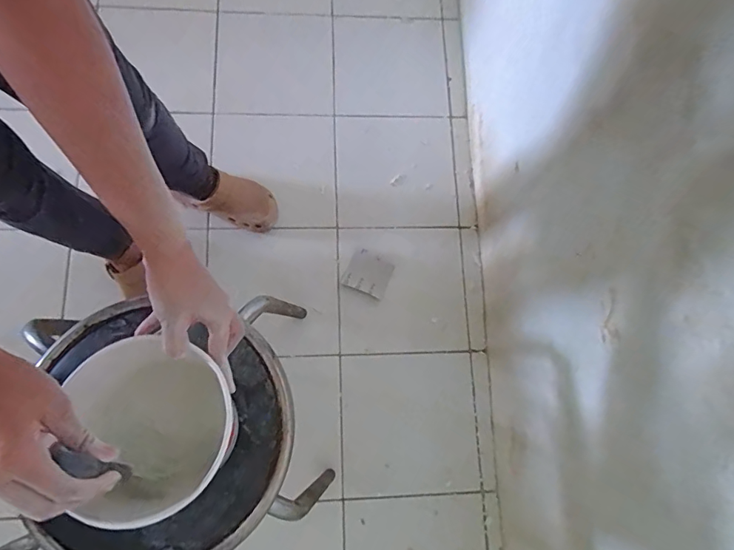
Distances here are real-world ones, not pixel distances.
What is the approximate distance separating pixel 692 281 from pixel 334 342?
0.734 m

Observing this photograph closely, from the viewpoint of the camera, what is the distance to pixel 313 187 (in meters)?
1.163

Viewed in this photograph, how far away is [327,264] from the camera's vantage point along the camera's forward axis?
3.612 ft

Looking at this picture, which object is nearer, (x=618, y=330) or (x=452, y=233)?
(x=618, y=330)

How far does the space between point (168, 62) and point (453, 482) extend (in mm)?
1233

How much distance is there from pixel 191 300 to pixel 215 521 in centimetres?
28.5

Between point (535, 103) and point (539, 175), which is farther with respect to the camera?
point (535, 103)

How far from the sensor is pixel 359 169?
3.887 ft

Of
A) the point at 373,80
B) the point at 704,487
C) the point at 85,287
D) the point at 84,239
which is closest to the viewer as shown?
the point at 704,487

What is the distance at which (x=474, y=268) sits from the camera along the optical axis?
114.6 cm

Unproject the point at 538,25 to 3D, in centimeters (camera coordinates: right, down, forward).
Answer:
(38.9, -56.8, 104.2)

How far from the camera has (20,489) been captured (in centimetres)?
32.6

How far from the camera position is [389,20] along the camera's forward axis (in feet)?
4.381

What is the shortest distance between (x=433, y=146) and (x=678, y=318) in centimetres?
84.4

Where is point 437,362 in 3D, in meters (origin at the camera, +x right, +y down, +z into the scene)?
(0.167, 0.207, 1.084)

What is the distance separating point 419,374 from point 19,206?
815 millimetres

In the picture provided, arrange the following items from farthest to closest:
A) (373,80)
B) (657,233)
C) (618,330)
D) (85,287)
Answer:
(373,80) → (85,287) → (618,330) → (657,233)

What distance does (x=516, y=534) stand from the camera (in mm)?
907

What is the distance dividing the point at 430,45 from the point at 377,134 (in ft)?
1.181

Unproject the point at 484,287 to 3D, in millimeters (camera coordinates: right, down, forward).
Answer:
(285, 30, 1115)

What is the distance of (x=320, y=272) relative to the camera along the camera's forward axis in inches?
43.18

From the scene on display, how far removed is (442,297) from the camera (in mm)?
1117

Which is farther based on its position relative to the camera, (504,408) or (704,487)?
(504,408)
